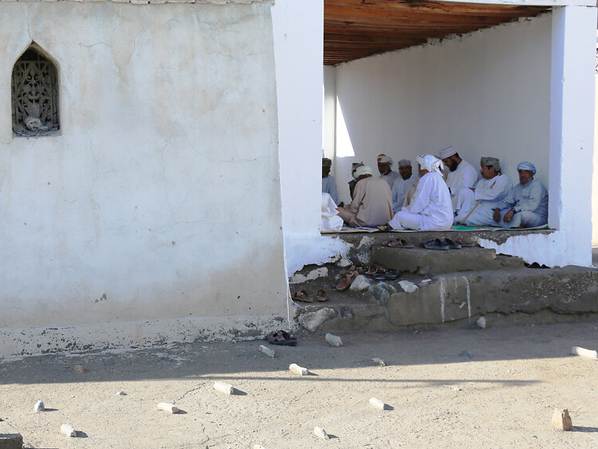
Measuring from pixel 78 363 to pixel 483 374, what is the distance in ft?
9.44

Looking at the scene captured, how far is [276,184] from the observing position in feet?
22.0

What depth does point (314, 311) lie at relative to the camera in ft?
22.1

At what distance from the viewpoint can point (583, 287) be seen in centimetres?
773

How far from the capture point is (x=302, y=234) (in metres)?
7.38

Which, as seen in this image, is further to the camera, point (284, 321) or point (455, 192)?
point (455, 192)

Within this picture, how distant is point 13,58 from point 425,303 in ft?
12.7

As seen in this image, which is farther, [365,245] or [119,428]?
[365,245]

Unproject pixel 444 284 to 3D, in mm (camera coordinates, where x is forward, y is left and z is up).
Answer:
(7134, -1270, -524)

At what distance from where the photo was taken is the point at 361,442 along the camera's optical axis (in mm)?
4264

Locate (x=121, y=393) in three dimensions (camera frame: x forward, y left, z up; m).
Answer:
(5.10, 1.12, -1.07)

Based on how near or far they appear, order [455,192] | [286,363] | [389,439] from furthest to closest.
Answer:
[455,192]
[286,363]
[389,439]

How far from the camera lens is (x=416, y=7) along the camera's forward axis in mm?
8348

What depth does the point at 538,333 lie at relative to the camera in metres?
7.14

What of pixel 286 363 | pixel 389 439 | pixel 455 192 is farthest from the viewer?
pixel 455 192

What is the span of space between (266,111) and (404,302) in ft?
6.57

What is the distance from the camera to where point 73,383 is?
533cm

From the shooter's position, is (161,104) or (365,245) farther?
(365,245)

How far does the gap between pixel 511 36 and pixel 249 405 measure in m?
6.44

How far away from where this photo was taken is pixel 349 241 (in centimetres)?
768

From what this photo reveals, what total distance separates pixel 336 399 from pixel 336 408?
0.18 m

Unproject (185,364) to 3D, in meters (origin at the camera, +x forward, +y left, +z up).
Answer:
(5.84, 0.82, -1.01)

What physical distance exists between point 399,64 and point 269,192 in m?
5.82
